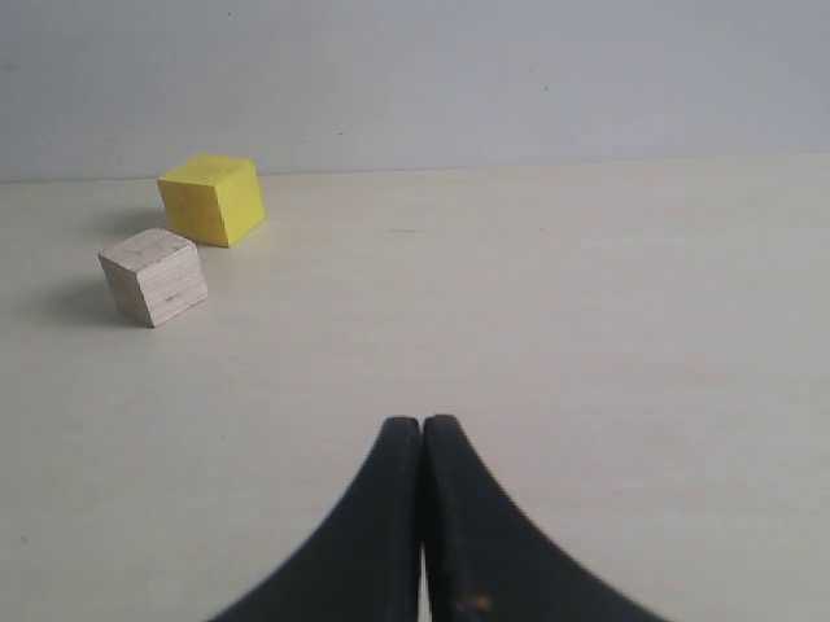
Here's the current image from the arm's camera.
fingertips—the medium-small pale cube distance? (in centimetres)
38.8 cm

